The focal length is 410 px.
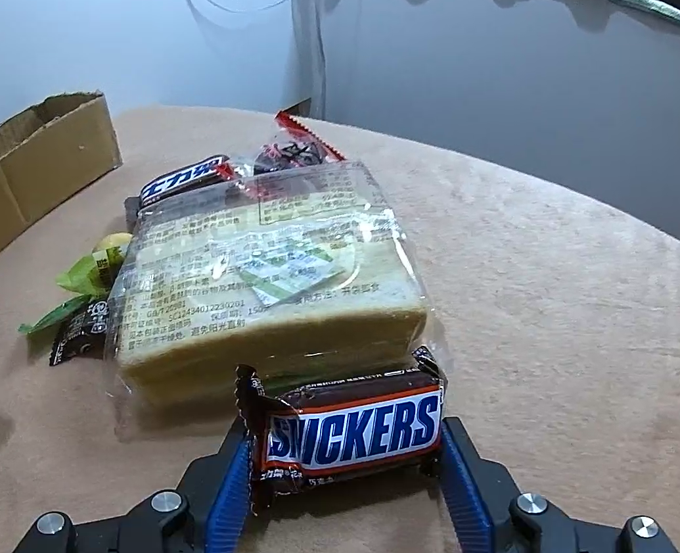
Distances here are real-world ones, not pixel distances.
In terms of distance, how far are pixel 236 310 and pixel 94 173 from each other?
0.788ft

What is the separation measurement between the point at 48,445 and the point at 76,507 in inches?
1.22

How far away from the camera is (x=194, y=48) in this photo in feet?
1.63

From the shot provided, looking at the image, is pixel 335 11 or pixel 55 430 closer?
pixel 55 430

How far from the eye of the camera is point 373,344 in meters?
0.13

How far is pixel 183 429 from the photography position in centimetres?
12.5

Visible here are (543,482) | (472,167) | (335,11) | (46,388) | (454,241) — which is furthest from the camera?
(335,11)

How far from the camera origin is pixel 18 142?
0.31m

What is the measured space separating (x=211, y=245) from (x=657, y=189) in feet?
2.24

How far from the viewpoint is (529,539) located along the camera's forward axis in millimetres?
60

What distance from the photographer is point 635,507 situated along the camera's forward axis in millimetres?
94

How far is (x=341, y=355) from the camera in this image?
129 mm

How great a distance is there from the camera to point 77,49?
1.127 ft

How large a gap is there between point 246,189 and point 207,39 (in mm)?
500

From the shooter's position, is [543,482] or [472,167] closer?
[543,482]

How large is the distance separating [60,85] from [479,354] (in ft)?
1.63

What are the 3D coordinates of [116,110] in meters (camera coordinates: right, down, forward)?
(-0.284, -0.221, 0.433)

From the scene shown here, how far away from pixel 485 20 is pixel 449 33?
6.6 centimetres

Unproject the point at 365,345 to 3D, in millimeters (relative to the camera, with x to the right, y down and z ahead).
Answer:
(8, 22, 130)

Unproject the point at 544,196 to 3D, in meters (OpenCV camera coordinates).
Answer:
(0.132, -0.054, 0.235)

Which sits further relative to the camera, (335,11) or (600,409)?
(335,11)

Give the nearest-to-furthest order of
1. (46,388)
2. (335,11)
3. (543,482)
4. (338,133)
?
(543,482), (46,388), (338,133), (335,11)

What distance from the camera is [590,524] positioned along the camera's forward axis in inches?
2.45
